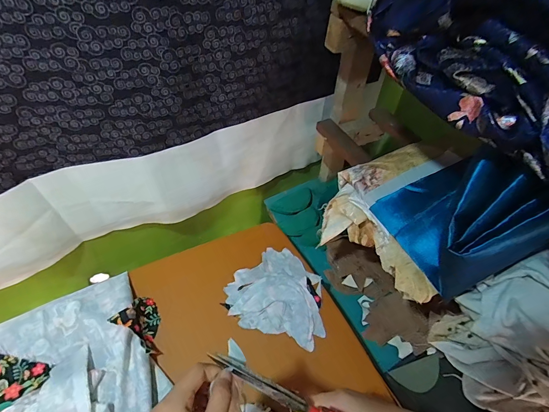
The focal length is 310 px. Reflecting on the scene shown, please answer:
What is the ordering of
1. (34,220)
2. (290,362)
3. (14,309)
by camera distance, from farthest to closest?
(14,309), (34,220), (290,362)

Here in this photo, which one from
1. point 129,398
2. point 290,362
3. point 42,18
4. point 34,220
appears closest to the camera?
point 42,18

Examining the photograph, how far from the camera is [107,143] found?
594 millimetres

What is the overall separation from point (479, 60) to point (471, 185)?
0.469ft

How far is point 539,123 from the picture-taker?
1.015ft

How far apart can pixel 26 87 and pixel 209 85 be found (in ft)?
0.950

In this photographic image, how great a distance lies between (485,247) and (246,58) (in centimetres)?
51.1

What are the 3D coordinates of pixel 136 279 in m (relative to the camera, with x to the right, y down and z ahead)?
(-0.279, 0.148, 0.632)

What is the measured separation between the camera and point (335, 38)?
1.808 ft

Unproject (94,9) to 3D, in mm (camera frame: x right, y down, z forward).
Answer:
(-252, -276, 439)

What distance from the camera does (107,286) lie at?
0.603m

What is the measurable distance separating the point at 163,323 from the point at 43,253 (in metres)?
0.366

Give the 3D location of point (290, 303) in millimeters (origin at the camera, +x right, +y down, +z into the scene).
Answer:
(31, 187, 602)

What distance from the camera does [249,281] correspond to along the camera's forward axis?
0.622 meters

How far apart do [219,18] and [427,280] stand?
0.539 metres

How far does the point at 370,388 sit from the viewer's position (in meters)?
0.524

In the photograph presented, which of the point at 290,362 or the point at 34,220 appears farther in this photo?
the point at 34,220

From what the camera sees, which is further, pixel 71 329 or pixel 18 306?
pixel 18 306

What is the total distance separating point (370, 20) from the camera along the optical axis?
0.391 meters

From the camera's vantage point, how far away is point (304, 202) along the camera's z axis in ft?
2.901

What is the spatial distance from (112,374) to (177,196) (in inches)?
15.95

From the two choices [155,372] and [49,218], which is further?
[49,218]

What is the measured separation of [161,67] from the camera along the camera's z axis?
53.1cm
